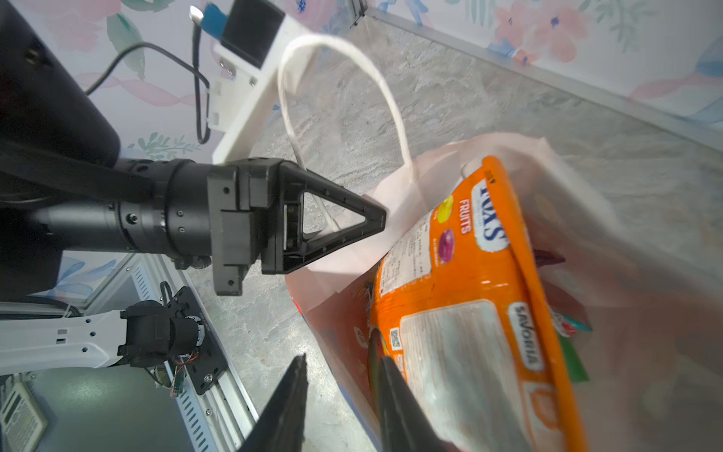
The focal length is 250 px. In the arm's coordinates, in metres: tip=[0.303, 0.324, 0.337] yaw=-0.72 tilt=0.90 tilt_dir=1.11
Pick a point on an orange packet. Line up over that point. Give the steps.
Orange packet: pixel (469, 274)
Where the gripper would land: (406, 345)
Gap right in the picture ~ 0.054 m
Gap up in the picture ~ 0.035 m
Picture right, in the arm's axes = (cos(yaw), sin(yaw)) = (cos(-0.72), sin(-0.72)) = (0.752, -0.659)
Picture up, in the arm's axes = (-sin(yaw), cos(yaw)) = (0.659, 0.752)
Move = gap right * picture right + gap up * picture up = 0.054 * (0.752, -0.659) + 0.035 * (0.659, 0.752) = (0.064, -0.009) m
Target = tip + move = (0.303, 0.324) + (0.064, -0.009) = (0.367, 0.315) m
Distance to move = sqrt(0.064**2 + (-0.009)**2) = 0.065 m
Lined up to begin with (within 0.02 m)? 0.065 >= 0.02, so no
